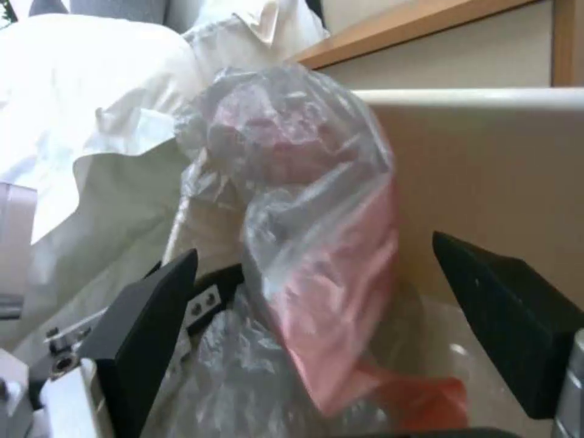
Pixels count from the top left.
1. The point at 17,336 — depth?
approximately 33.1 cm
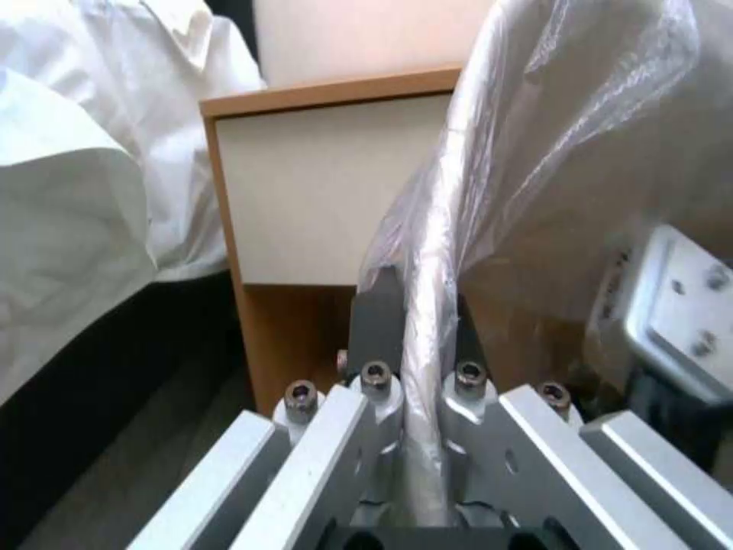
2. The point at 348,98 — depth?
approximately 34.6 cm
